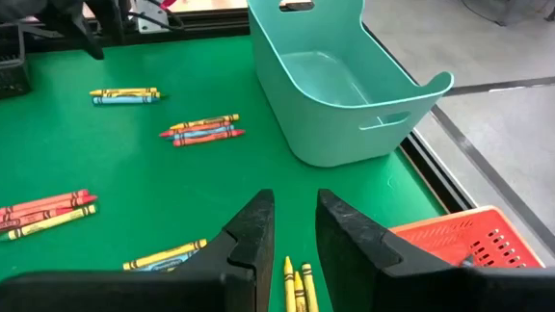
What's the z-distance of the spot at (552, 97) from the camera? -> It's 210.6 cm away.
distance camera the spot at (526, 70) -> Looks like 230.4 cm.
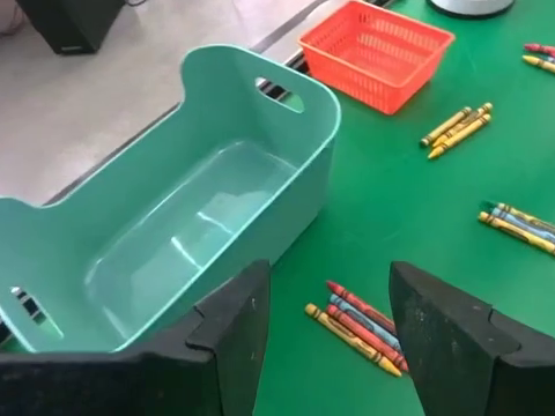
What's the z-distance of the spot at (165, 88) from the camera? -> It's 193.2 cm away.
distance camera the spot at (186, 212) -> Looks like 40.6 cm.
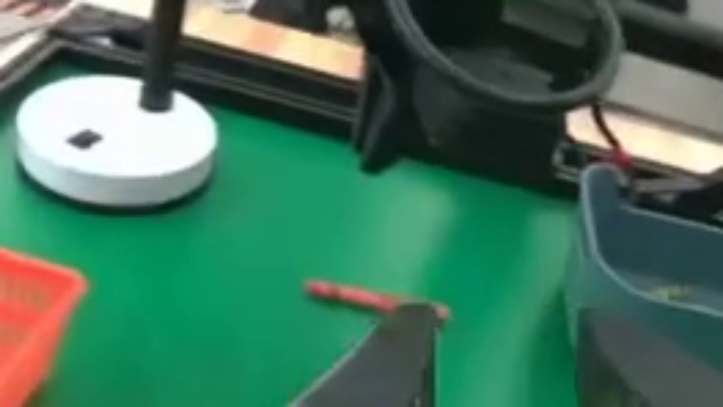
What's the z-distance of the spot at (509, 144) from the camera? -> It's 66.4 cm away.
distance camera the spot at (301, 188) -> Looks like 61.9 cm.
